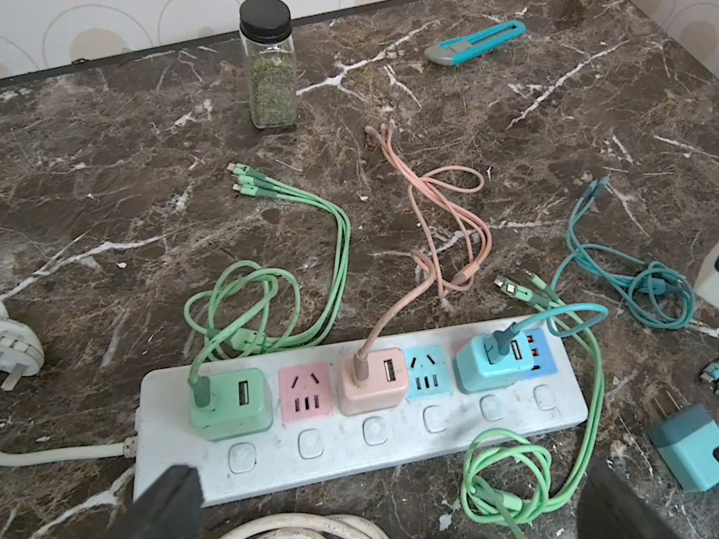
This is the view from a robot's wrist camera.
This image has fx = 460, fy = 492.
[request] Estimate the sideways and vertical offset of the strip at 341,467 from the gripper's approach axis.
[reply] Left: 26 mm, down: 164 mm
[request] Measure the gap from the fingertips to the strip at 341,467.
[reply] About 212 mm
